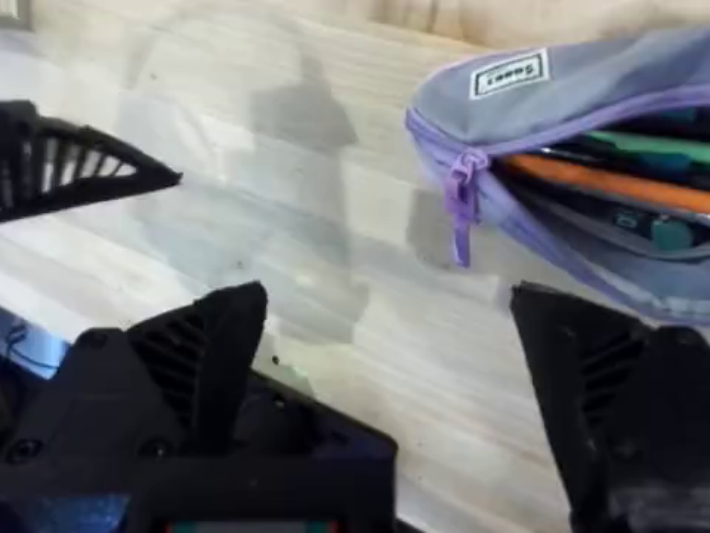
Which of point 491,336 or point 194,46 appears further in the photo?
point 194,46

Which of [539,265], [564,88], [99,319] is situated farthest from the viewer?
[99,319]

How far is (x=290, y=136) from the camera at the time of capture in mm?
390

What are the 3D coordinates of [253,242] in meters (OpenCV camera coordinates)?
(-0.080, -0.019, 0.433)

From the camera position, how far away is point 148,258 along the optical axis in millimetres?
492

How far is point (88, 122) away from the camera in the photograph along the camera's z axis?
479 millimetres

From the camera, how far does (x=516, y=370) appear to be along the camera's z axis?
1.180 ft

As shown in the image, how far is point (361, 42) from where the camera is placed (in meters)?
0.347

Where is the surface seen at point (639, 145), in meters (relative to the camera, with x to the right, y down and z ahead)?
(0.141, -0.060, 0.260)

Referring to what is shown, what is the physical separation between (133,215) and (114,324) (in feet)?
0.404

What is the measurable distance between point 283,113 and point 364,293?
0.467 ft

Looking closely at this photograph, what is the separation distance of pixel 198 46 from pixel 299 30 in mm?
88

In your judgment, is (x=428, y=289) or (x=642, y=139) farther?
(x=428, y=289)

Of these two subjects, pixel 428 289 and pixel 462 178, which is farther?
pixel 428 289

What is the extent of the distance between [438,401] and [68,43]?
422 millimetres

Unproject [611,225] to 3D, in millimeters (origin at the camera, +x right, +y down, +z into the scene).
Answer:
(135, -21, 277)

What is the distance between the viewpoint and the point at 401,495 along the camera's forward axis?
0.435 metres

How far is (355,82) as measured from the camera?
0.356 metres

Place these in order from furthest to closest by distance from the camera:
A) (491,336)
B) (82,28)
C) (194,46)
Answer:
(82,28) → (194,46) → (491,336)

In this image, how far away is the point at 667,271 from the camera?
254mm

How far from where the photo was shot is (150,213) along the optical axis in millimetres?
476

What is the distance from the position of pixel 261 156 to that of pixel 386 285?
13.5 cm

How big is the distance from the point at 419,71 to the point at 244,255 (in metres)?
0.201
